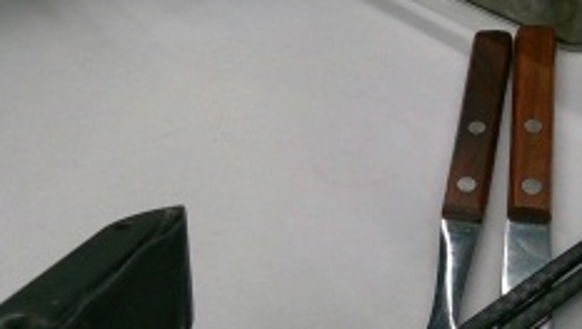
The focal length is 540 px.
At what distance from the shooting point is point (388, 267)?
0.526 ft

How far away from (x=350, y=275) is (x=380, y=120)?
2.75 inches

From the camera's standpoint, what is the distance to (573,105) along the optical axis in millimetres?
190

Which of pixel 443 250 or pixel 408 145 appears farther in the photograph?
pixel 408 145

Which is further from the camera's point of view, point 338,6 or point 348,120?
point 338,6

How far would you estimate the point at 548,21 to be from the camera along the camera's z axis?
213 millimetres

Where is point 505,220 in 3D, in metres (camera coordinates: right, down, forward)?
(0.067, 0.017, 0.160)

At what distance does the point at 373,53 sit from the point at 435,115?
52 mm

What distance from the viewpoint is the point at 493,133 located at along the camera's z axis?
0.584 feet

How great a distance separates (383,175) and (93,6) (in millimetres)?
223

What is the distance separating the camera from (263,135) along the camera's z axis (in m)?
0.218

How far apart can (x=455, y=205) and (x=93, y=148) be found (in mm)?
151

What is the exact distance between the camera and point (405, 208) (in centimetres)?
17.4

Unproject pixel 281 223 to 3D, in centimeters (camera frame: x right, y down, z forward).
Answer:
(-0.3, 2.0, 18.4)

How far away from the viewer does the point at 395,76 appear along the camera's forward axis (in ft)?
0.738

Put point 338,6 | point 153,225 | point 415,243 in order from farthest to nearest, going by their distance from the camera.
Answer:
point 338,6 > point 415,243 > point 153,225

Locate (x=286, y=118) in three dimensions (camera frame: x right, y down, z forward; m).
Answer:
(-0.001, -0.018, 0.222)

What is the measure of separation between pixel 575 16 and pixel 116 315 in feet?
0.667

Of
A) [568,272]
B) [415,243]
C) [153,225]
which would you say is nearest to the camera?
[153,225]

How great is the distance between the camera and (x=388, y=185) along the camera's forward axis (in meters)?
0.183

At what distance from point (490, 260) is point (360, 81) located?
102 mm

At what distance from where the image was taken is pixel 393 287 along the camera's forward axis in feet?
0.508

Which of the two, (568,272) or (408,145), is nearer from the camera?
(568,272)
